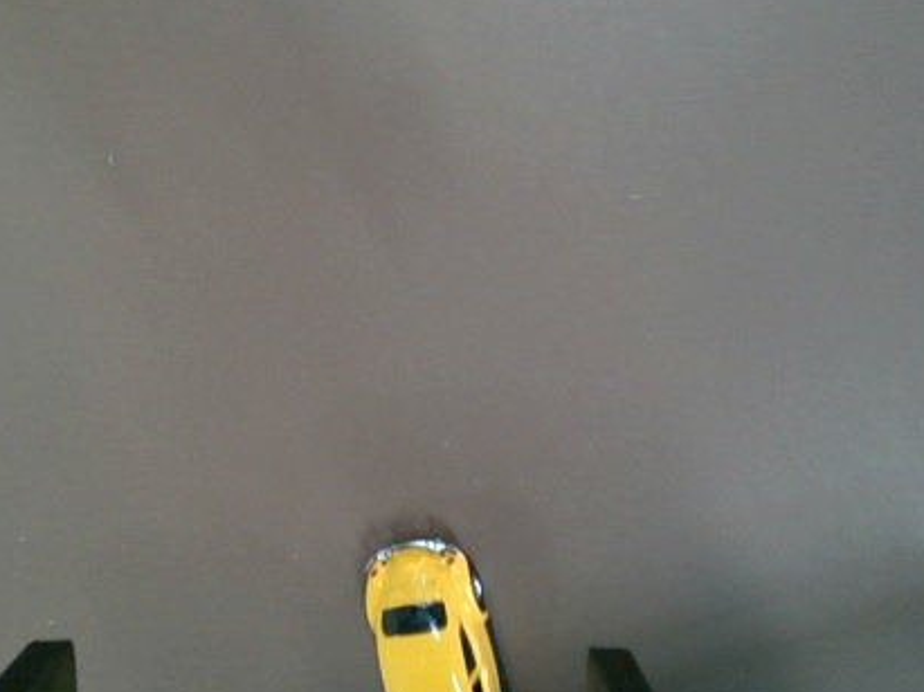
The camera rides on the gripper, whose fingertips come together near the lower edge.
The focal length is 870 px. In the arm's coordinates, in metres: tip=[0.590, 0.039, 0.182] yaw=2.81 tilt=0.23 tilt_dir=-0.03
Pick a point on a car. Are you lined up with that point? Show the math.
Car: pixel (444, 666)
Where the gripper would land: (467, 415)
Offset right in the picture ≈ -0.005 m
Offset up in the picture ≈ -0.090 m
Picture right, in the arm's axes = (cos(yaw), sin(yaw)) = (cos(2.81), sin(2.81)) = (-0.946, 0.326)
Picture up, in the arm's axes = (-sin(yaw), cos(yaw)) = (-0.326, -0.946)
Move = offset right × picture right + offset up × picture up = -0.005 × (-0.946, 0.326) + (-0.090) × (-0.326, -0.946) = (0.034, 0.084) m
Goal = tip + move = (0.590, 0.039) + (0.034, 0.084) = (0.624, 0.123) m
Distance to move = √(0.034² + 0.084²) = 0.091 m
Lined up (within 0.02 m)? 0.091 ≥ 0.02, so no
